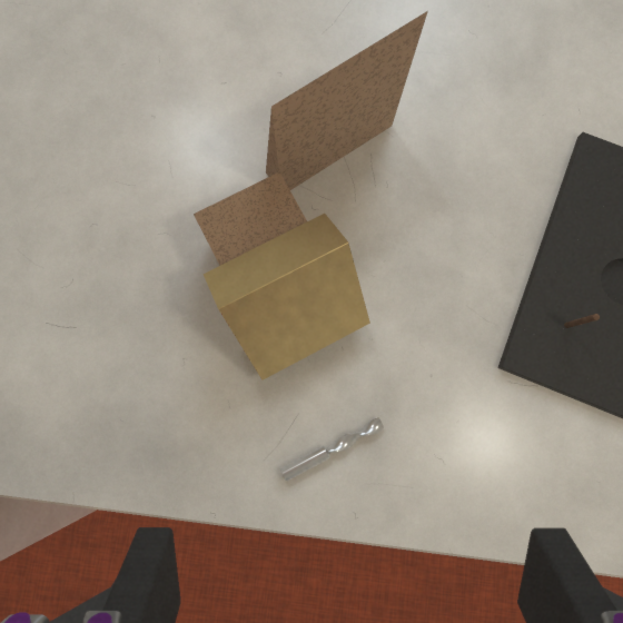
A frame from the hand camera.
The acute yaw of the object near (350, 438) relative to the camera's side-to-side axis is 27°.
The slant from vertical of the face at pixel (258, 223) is 90°.
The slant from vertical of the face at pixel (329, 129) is 0°.
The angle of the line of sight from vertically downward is 10°.
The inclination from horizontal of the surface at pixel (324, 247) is 32°.
